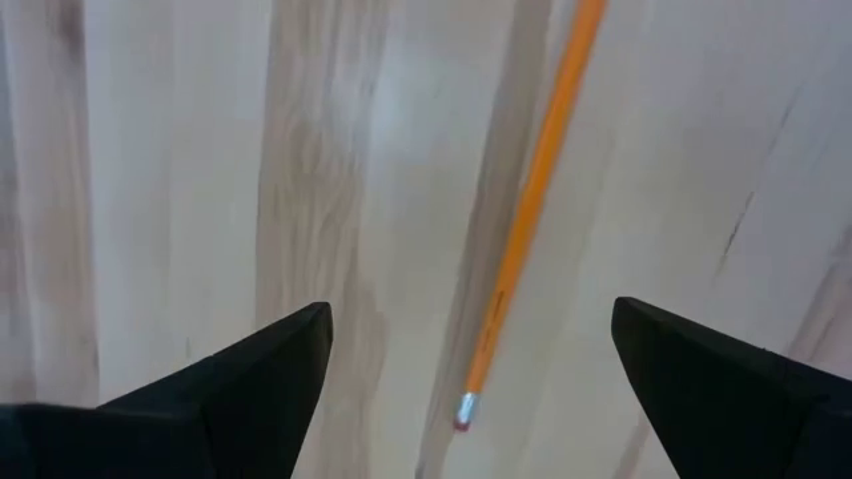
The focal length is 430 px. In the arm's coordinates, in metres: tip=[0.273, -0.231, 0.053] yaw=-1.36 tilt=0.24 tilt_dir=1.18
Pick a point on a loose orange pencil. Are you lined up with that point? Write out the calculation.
Loose orange pencil: at (526, 214)
Going straight down, the gripper lands at: (487, 260)
Error right in the picture: about 0.013 m
Error up in the picture: about 0.019 m
Picture right, in the arm's axes = (cos(yaw), sin(yaw)) = (cos(-1.36), sin(-1.36)) = (0.209, -0.978)
Picture up, in the arm's axes = (-sin(yaw), cos(yaw)) = (0.978, 0.209)
Move = error right * picture right + error up * picture up = 0.013 * (0.209, -0.978) + 0.019 * (0.978, 0.209) = (0.021, -0.009) m
Goal = tip + move = (0.273, -0.231) + (0.021, -0.009) = (0.294, -0.240) m
Distance to move = sqrt(0.021^2 + (-0.009)^2) = 0.023 m
Lined up (within 0.02 m)? 0.023 >= 0.02, so no
